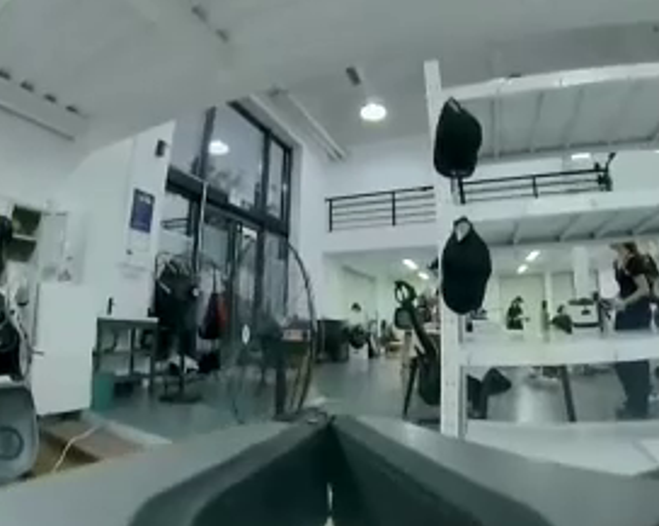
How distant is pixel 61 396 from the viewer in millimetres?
2370

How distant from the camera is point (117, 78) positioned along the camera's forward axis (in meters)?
2.446

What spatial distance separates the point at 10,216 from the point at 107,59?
1357 millimetres

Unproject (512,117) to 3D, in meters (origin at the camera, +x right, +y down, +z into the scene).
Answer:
(0.710, -0.559, 1.269)

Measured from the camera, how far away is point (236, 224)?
18.082 ft

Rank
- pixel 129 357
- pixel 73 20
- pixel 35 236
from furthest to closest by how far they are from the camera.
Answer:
pixel 129 357, pixel 35 236, pixel 73 20

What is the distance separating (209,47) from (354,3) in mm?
946

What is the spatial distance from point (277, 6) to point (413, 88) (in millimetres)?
4442

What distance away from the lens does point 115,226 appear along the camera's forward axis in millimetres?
3373

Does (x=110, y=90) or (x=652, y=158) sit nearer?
(x=110, y=90)

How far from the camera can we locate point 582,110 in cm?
116.5

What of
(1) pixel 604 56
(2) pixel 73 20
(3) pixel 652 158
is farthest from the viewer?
(3) pixel 652 158

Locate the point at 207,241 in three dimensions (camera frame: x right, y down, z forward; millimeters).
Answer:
(-1704, -297, 4939)

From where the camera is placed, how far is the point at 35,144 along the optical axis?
260.5cm

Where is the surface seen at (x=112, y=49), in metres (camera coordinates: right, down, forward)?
(-1.535, -1.493, 2.121)

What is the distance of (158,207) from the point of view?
3922 millimetres

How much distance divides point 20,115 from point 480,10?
3.565m

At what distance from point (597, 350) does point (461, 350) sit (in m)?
0.372

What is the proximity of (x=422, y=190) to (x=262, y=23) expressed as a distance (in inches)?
215.31

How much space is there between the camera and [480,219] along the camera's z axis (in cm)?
104.0

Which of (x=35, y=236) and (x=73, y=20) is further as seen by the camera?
(x=35, y=236)

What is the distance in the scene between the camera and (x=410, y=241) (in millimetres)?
6654

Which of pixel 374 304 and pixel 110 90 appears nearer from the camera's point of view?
pixel 110 90
